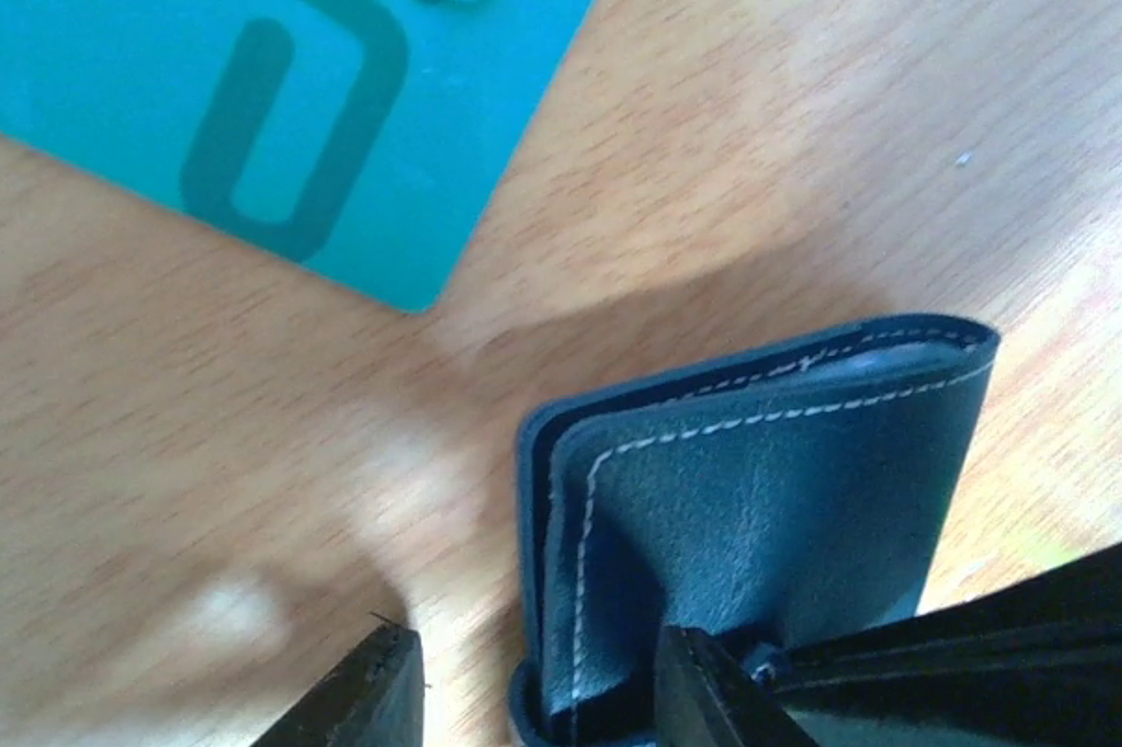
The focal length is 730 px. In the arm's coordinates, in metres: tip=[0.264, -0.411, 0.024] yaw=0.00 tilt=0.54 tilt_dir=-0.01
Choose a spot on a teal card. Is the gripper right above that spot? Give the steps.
Teal card: at (330, 114)
Going straight down, the gripper lands at: (539, 666)
Error right in the image ≈ -0.017 m
Error up in the image ≈ 0.067 m
Image right, in the arm's axes = (cos(yaw), sin(yaw)) = (cos(0.00), sin(0.00)) = (1.000, 0.000)
Image up, in the arm's axes = (-sin(yaw), cos(yaw)) = (0.000, 1.000)
Move = error right · image right + error up · image up = -0.017 · (1.000, 0.000) + 0.067 · (0.000, 1.000) = (-0.017, 0.067) m
New position = tip + move = (0.264, -0.411) + (-0.017, 0.067) = (0.247, -0.344) m
Distance to move = √((-0.017)² + 0.067²) = 0.069 m
Lined up (within 0.02 m)? 0.069 ≥ 0.02, so no
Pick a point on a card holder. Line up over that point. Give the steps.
Card holder: at (753, 498)
Going straight down, the gripper lands at: (539, 666)
Error right in the image ≈ 0.028 m
Error up in the image ≈ 0.020 m
Image right, in the arm's axes = (cos(yaw), sin(yaw)) = (cos(0.00), sin(0.00)) = (1.000, 0.000)
Image up, in the arm's axes = (-sin(yaw), cos(yaw)) = (0.000, 1.000)
Move = error right · image right + error up · image up = 0.028 · (1.000, 0.000) + 0.020 · (0.000, 1.000) = (0.028, 0.020) m
New position = tip + move = (0.264, -0.411) + (0.028, 0.020) = (0.292, -0.391) m
Distance to move = √(0.028² + 0.020²) = 0.034 m
Already lined up (within 0.02 m)? 0.034 ≥ 0.02, so no
